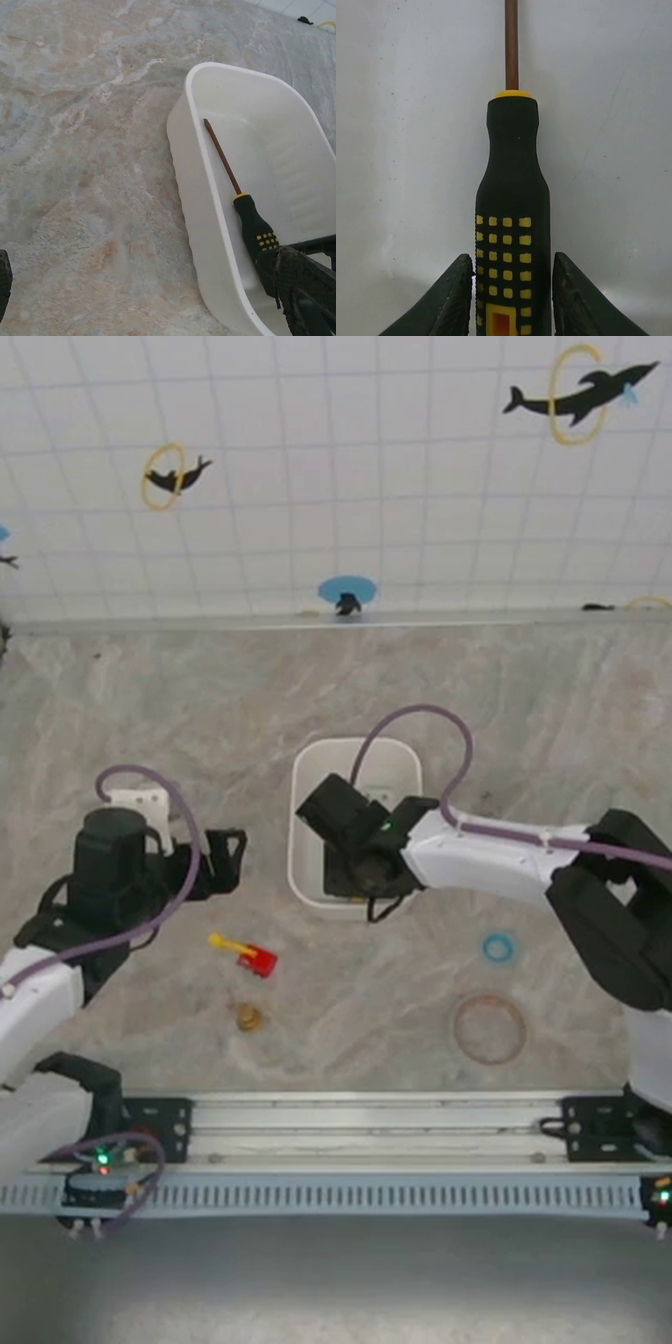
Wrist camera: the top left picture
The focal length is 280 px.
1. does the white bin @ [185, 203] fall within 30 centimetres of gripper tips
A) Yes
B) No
A
